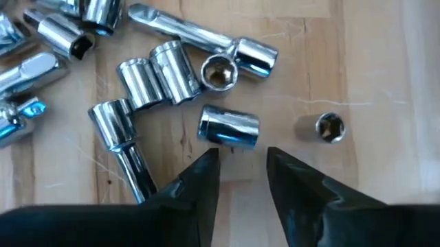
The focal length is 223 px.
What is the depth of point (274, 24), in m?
0.109
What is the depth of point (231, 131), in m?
0.092
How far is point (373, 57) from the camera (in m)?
0.115
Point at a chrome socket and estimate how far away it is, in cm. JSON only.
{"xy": [228, 128], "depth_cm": 9.1}
